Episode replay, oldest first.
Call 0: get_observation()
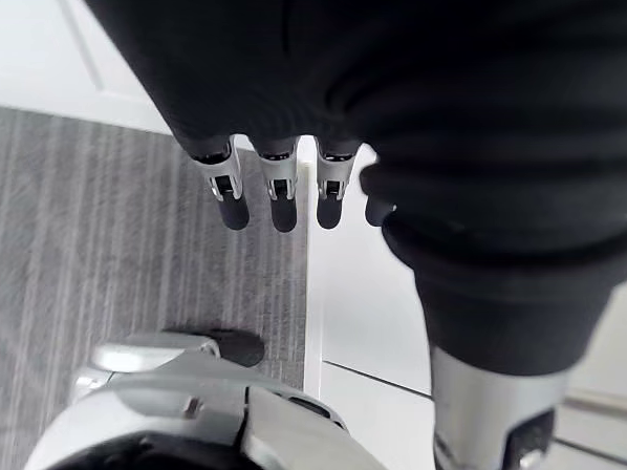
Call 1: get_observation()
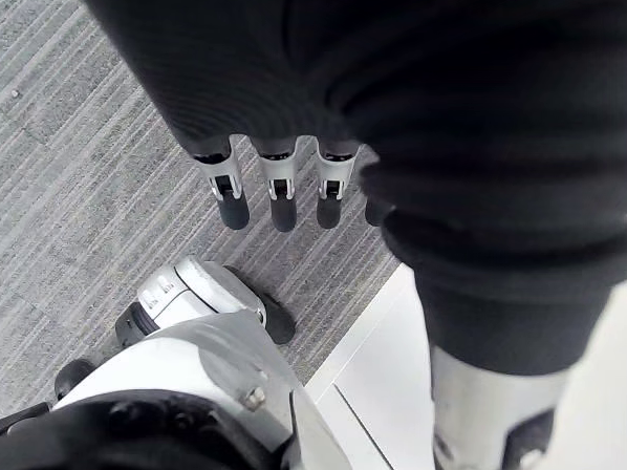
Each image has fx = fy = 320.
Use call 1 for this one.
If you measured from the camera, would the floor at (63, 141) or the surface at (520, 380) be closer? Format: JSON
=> {"result": "surface at (520, 380)"}
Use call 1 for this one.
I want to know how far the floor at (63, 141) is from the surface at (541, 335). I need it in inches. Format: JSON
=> {"result_in": 25.7}
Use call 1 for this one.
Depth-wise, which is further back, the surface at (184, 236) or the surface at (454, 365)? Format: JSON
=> {"result": "surface at (184, 236)"}
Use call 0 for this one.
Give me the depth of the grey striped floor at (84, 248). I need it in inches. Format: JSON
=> {"result_in": 19.9}
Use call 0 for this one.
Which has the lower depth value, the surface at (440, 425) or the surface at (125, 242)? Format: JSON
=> {"result": "surface at (440, 425)"}
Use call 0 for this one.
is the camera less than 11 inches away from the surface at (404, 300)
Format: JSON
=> {"result": false}
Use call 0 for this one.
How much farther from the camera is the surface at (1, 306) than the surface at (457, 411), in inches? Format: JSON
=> {"result_in": 15.1}
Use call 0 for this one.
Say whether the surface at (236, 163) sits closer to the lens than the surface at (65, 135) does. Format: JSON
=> {"result": true}
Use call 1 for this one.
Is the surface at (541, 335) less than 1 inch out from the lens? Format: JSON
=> {"result": false}
